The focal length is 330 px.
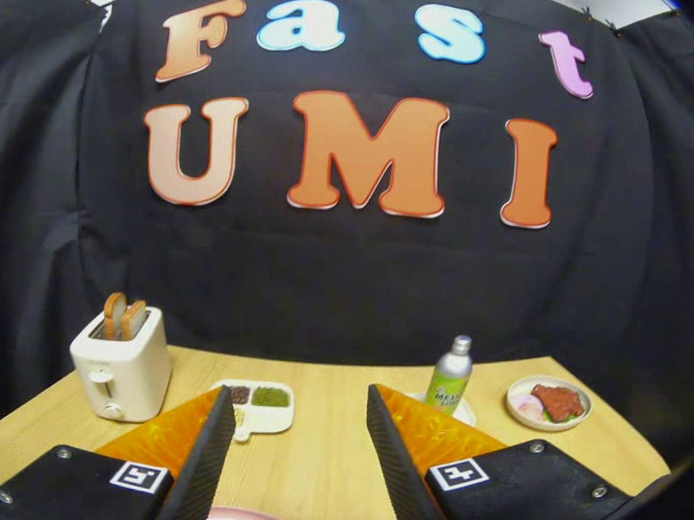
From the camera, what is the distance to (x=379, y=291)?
804 millimetres

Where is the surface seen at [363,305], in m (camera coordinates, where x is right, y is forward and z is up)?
(0.042, 0.813, -0.129)

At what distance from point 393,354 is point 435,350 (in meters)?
0.114

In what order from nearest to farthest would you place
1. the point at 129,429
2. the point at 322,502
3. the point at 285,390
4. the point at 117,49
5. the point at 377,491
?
the point at 322,502, the point at 377,491, the point at 129,429, the point at 285,390, the point at 117,49

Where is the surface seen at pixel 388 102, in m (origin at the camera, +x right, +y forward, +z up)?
(0.111, 0.709, 0.430)

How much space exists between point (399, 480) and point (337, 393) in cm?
59.0

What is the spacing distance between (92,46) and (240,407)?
1325 millimetres

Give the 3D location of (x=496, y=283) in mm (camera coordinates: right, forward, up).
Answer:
(386, 790, -68)

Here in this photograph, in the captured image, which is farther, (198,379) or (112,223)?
(112,223)

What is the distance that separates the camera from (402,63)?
0.684 meters

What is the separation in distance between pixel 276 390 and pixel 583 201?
36.73 inches

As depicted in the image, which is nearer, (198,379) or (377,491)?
(377,491)

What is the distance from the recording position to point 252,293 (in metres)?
0.823

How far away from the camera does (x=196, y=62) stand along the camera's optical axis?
0.691 metres

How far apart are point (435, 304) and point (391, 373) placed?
0.223m

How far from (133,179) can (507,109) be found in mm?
1037

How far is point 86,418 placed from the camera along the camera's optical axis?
36.7 centimetres

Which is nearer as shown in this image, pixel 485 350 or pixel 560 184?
pixel 560 184

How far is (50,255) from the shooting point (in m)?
0.678

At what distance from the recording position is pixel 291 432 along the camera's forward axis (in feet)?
1.568

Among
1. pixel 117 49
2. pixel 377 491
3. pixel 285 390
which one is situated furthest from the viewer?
pixel 117 49

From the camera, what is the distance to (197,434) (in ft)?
0.303

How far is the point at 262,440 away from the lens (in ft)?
1.461
